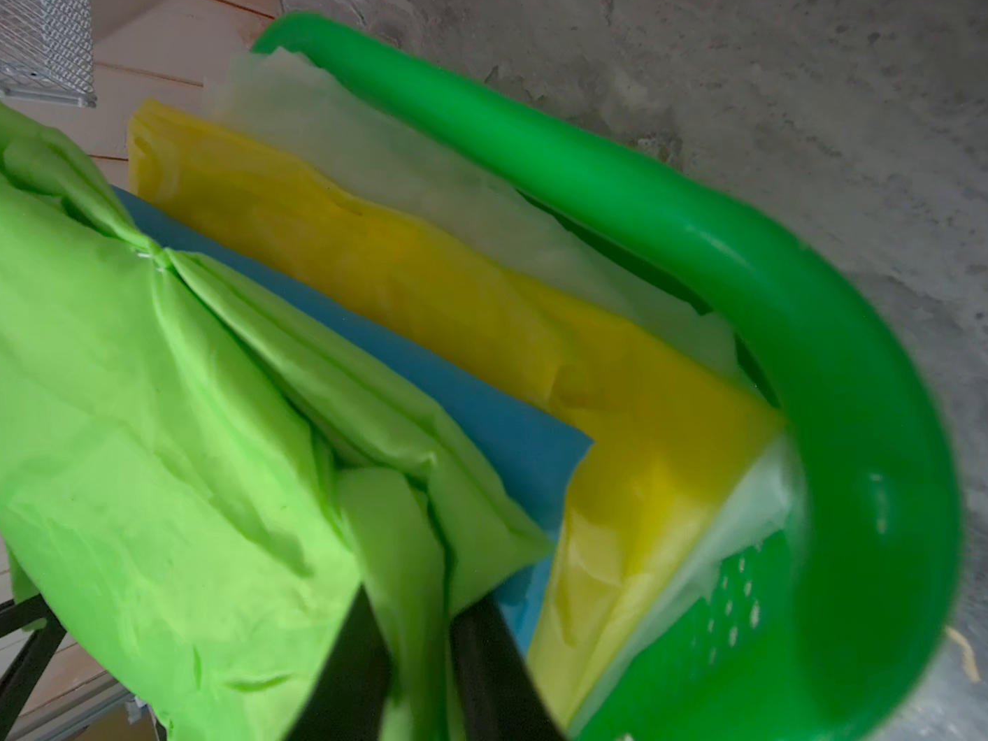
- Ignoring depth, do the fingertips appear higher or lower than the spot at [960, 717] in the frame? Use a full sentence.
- The fingertips are higher in the frame.
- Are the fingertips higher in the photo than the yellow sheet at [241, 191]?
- No.
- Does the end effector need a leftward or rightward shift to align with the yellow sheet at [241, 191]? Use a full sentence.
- To line up with the yellow sheet, the gripper must shift left.
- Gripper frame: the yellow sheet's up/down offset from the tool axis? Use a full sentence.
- Aligning the fingers with the yellow sheet, as seen in the wrist camera, takes a vertical move of 5.4 centimetres up.
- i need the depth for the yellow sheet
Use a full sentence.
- The yellow sheet sits 15.3 centimetres from the camera.
